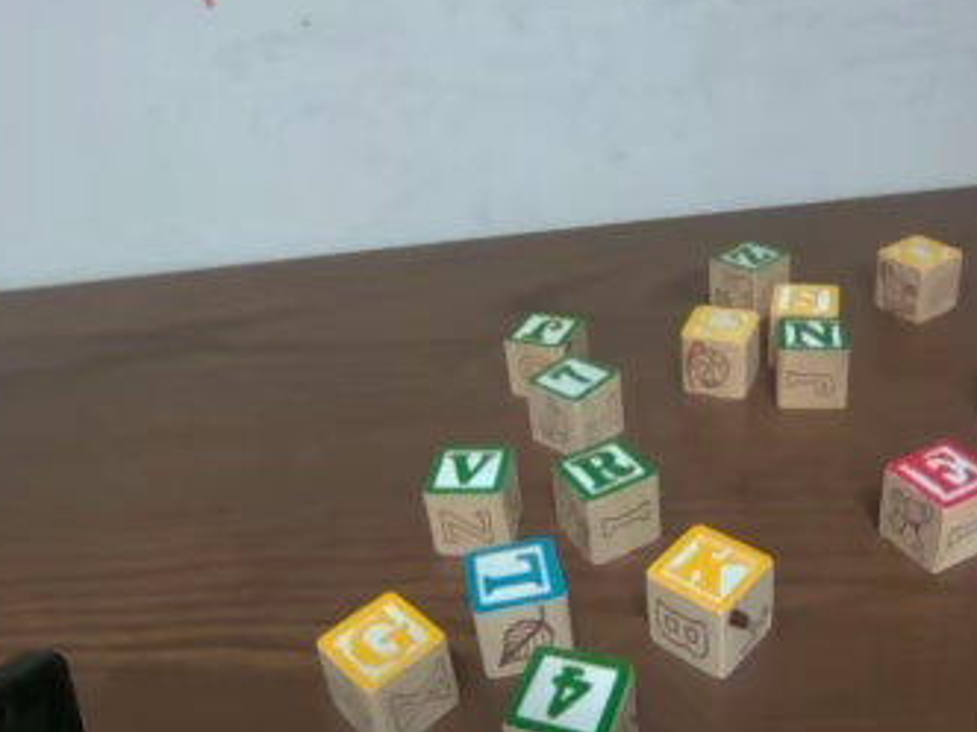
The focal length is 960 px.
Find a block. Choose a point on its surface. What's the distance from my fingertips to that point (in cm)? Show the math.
Where the fingertips would meet: at (521, 709), depth ≈ 9.5 cm
Block: at (384, 651), depth ≈ 28.6 cm
Ahead = object depth − fingertip depth = 28.6 − 9.5 = 19.1 cm
Right of the fingertips ≈ -4.3 cm
Down from the fingertips ≈ 5.0 cm
Straight-line distance = √(ahead² + right² + down²) = √(19.1² + (-4.3)² + 5.0²) = 20.2 cm
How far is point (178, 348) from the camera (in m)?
0.538
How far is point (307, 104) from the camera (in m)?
0.579
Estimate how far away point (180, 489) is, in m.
0.422
